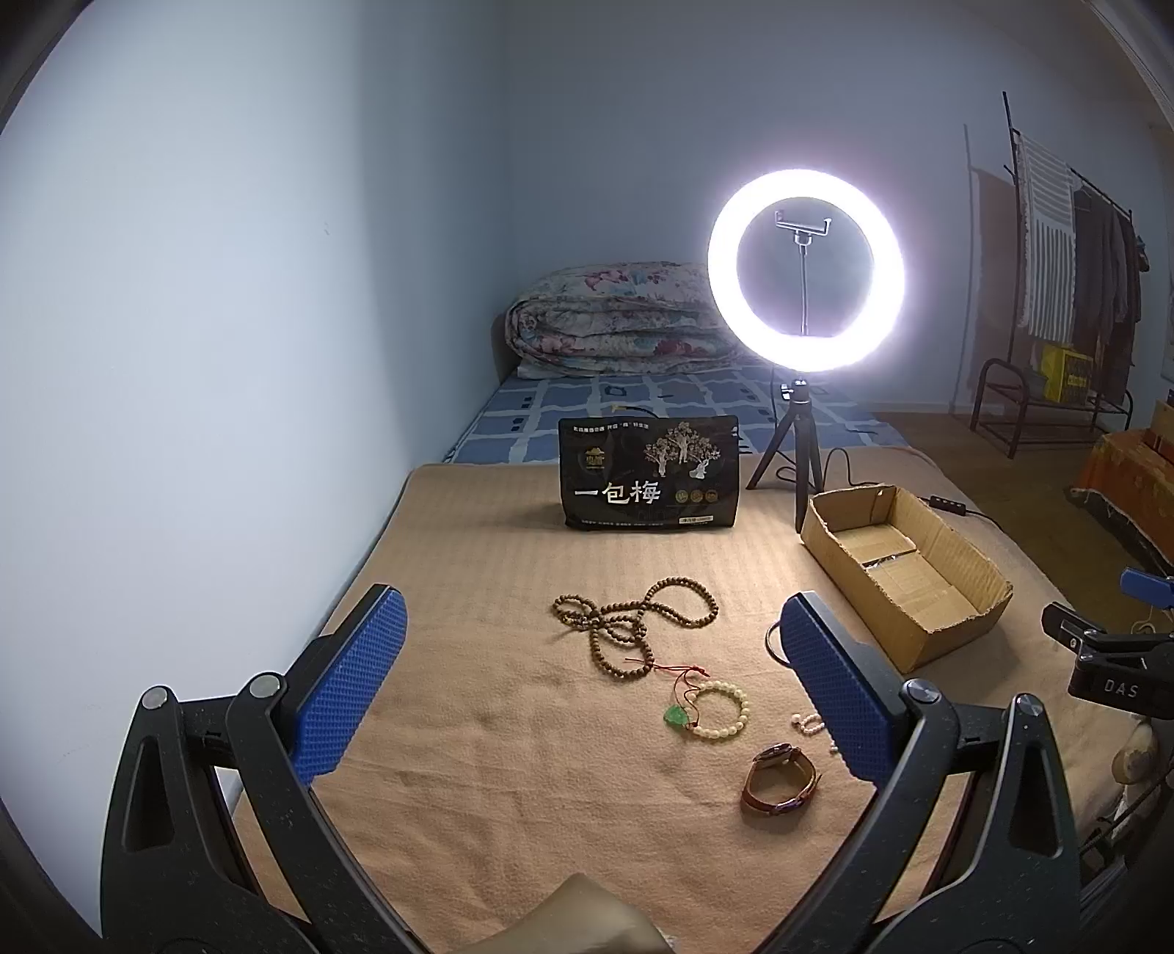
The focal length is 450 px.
Seen from the camera, does the black snack bag @ (651, 473) have to move closer or farther to get over to the brown-strap watch?
closer

Going by the picture alone, is the black snack bag @ (651, 473) up or down from the brown-strap watch? One word.
up

Does the black snack bag @ (651, 473) span less than 30 cm in width?
yes

Keeping the camera still, which direction would the brown-strap watch have to move to be centred left-to-right in the image? Answer left or right.
left

